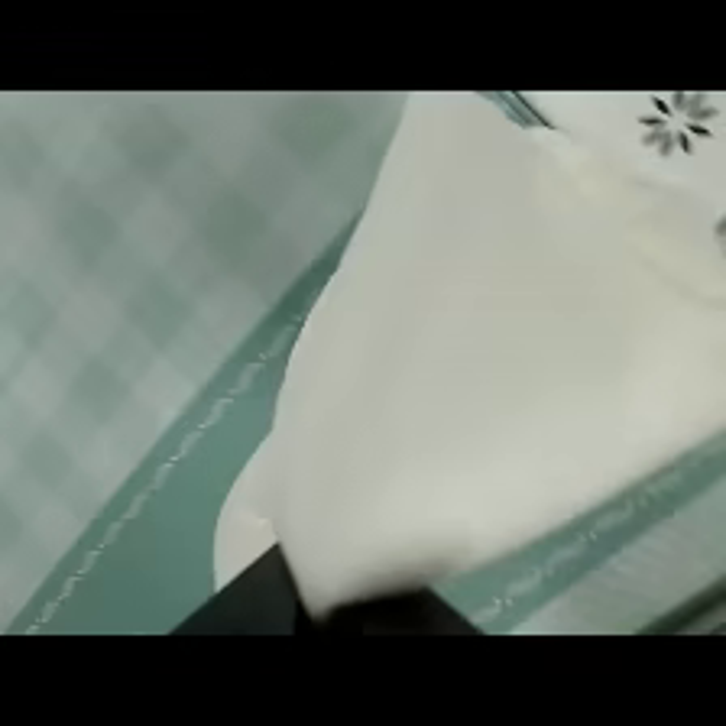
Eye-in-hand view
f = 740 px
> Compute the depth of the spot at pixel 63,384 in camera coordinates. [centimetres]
56.7 centimetres
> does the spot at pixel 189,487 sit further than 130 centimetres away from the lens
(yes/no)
no
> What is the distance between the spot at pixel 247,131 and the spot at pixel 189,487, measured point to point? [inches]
10.0 inches
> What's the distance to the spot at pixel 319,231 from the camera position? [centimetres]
47.2 centimetres
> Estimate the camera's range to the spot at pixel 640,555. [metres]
0.462 metres
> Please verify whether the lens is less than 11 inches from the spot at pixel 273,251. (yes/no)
no
